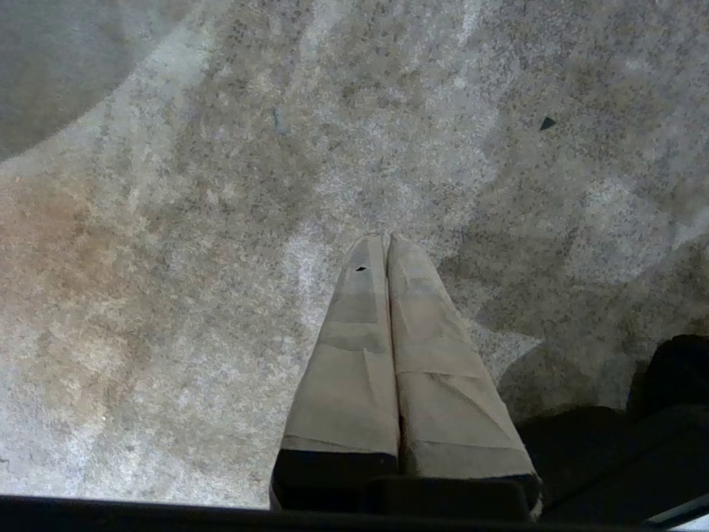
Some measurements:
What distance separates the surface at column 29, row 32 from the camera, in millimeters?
420mm
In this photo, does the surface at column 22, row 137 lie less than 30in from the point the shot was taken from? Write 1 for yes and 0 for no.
1
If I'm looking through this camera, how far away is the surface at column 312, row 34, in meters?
0.418m
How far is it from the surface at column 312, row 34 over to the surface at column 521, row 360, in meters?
0.377m
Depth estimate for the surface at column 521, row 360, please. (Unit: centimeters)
50.0cm
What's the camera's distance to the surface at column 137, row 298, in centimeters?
48.8cm
